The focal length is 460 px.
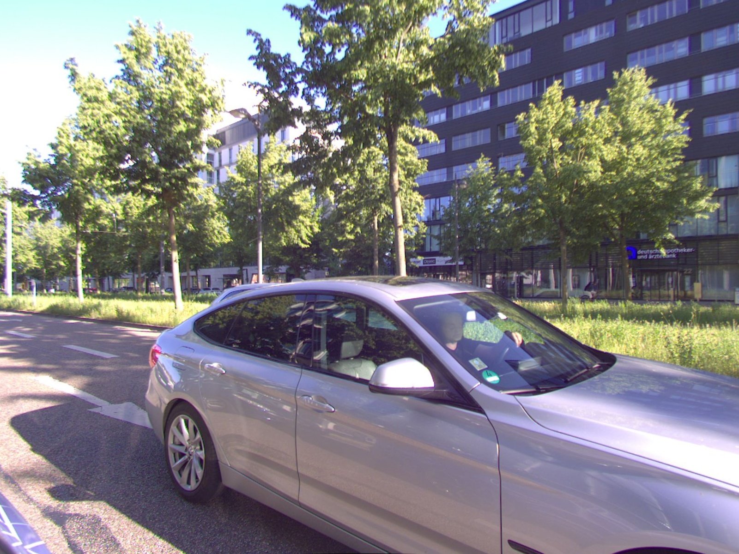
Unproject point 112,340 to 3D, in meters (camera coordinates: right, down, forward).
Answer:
(-7.04, 1.70, 12.54)

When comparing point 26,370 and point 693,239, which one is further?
point 693,239

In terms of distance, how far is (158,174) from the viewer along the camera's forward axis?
1530 centimetres

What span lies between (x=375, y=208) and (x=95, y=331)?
46.5 ft

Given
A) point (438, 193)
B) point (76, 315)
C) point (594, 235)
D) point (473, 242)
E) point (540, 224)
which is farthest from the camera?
point (438, 193)

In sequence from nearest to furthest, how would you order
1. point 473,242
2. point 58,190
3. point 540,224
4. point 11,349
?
point 11,349 < point 540,224 < point 58,190 < point 473,242

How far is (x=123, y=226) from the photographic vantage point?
43688mm

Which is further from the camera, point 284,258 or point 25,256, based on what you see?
point 25,256

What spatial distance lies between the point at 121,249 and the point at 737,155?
5368cm

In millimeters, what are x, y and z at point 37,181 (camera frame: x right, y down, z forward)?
(-15682, -4372, 21510)

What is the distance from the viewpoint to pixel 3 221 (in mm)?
34563

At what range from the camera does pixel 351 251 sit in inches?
1470

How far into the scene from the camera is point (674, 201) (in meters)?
24.5

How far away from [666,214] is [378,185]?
15.3 meters

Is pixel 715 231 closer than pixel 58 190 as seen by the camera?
No

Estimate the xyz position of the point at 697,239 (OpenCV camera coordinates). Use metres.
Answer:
(25.54, -2.84, 36.32)

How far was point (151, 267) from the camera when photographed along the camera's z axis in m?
63.5

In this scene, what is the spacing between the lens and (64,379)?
24.4 ft

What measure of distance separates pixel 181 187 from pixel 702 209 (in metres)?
28.7

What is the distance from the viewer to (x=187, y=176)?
15287 mm

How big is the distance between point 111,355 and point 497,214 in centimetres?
2745

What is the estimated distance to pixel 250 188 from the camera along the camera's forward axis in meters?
29.3

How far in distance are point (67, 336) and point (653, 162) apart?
27.7 meters
